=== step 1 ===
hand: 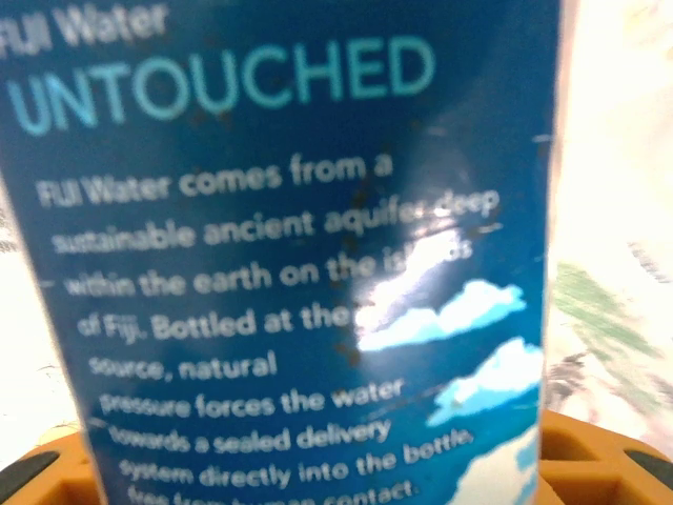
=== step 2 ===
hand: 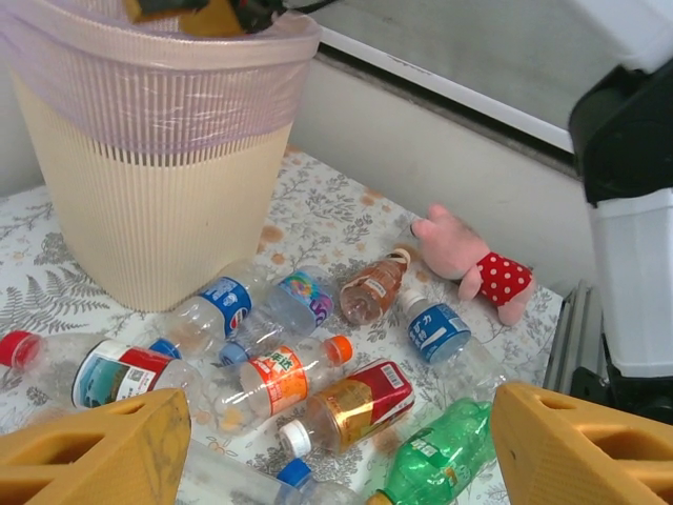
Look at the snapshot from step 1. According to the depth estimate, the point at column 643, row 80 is 5.6 inches from the camera.
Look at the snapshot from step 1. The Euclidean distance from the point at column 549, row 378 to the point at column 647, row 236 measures 2.5 inches.
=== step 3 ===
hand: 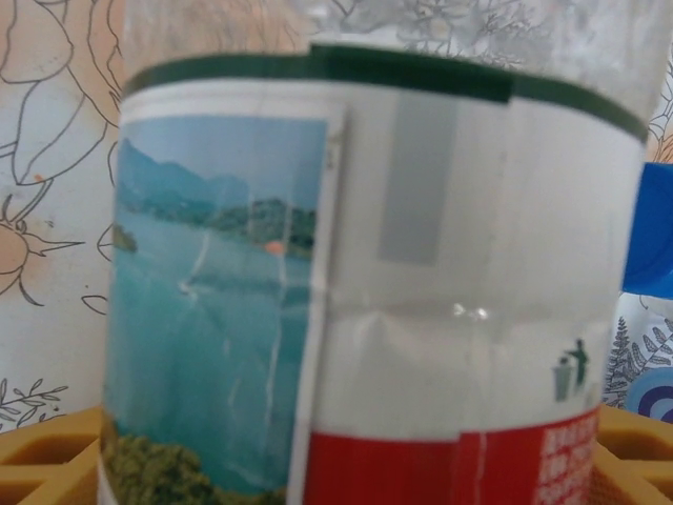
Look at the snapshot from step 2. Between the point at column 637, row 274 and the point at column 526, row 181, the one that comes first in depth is the point at column 637, row 274.
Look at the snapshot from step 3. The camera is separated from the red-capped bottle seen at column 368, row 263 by 1.8 inches.
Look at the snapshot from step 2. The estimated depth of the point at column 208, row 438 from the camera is 14.9 inches.
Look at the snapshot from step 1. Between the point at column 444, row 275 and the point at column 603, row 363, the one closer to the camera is the point at column 444, row 275.
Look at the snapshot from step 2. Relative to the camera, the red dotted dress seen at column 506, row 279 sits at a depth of 23.0 inches.
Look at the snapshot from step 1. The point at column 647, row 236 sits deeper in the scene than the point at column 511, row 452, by 4.1 inches.
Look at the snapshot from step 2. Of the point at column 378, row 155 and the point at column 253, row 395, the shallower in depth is the point at column 253, row 395.
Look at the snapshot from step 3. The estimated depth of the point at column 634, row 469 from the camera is 2.3 inches.
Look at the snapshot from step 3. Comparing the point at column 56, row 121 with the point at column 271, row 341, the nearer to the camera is the point at column 271, row 341.
